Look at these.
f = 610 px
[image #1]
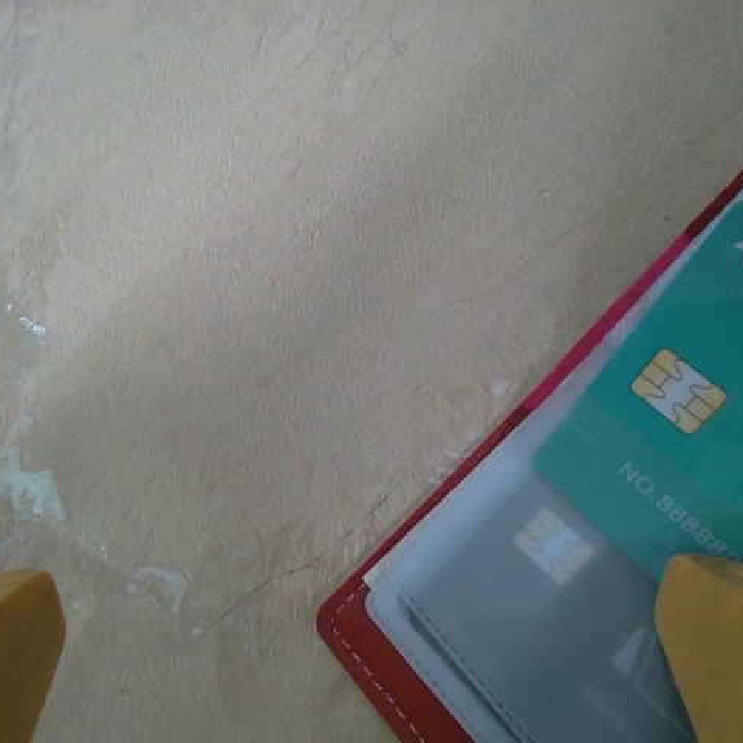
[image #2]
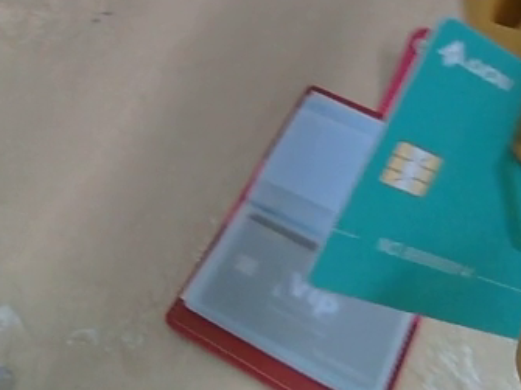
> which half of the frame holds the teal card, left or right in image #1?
right
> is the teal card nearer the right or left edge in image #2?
right
